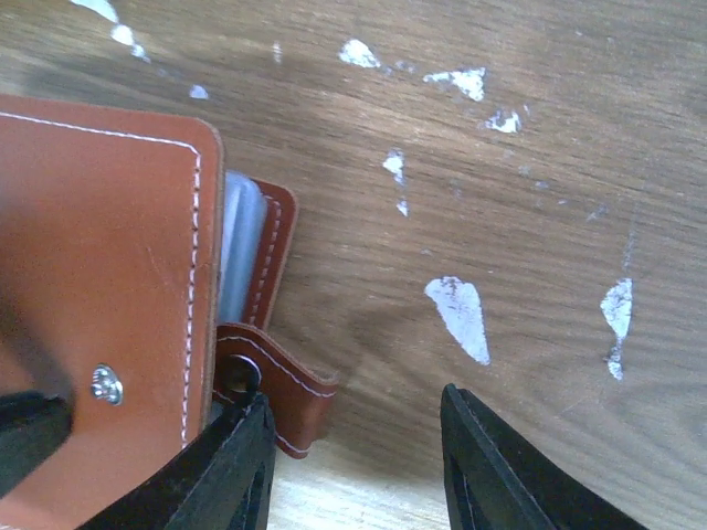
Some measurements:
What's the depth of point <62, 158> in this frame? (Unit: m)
0.076 meters
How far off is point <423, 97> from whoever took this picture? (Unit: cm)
9.5 centimeters
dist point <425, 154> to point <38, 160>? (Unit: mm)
76 millimeters
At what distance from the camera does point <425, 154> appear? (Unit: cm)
9.7 centimeters
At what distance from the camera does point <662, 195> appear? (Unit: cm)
9.1 centimeters
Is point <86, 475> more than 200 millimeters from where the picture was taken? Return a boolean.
false
